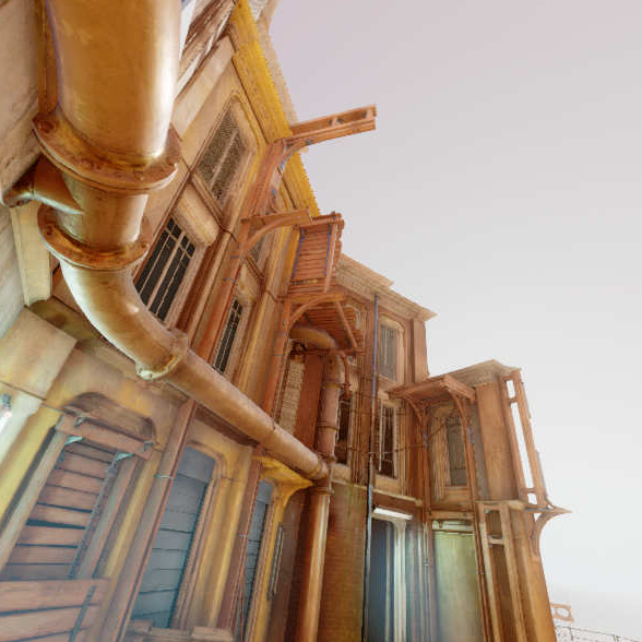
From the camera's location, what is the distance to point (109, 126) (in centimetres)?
167

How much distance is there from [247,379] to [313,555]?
199 inches

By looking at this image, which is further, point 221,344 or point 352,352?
point 352,352

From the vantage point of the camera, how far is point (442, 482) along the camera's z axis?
13.1 meters

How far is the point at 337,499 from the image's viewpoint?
1101 cm

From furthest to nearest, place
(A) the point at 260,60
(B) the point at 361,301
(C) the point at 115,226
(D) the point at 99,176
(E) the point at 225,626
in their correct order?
(B) the point at 361,301, (A) the point at 260,60, (E) the point at 225,626, (C) the point at 115,226, (D) the point at 99,176

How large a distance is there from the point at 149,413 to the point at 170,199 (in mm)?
3672

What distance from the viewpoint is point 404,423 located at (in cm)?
1416

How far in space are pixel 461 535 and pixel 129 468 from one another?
35.6 feet

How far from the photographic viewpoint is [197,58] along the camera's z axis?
249 inches

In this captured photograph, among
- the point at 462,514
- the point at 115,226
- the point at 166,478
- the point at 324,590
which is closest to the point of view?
the point at 115,226

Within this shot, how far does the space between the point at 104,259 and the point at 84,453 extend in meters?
3.32

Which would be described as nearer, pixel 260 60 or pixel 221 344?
pixel 221 344

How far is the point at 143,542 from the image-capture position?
16.2 feet

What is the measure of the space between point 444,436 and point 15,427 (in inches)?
537

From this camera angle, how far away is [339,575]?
10.1 m

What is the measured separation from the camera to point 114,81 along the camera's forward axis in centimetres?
149

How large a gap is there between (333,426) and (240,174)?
778 cm

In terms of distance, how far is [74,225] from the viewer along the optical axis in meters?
2.30

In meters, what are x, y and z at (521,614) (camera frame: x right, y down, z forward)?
(5.16, 7.55, 9.27)

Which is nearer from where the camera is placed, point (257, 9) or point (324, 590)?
point (324, 590)

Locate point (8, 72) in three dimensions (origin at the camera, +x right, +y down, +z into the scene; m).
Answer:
(-1.29, -1.03, 1.40)

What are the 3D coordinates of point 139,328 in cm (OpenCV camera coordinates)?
(-197, 7, 377)
